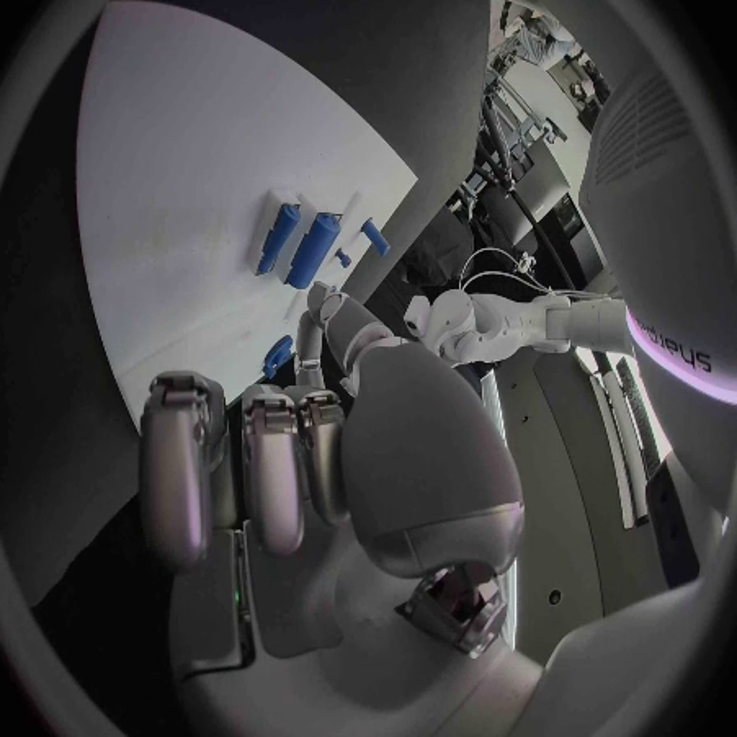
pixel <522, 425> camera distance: 218.9 centimetres
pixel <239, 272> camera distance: 14.9 centimetres
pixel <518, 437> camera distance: 214.7 centimetres
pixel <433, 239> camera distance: 135.9 centimetres
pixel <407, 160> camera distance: 24.0 centimetres
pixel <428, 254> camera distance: 141.0 centimetres
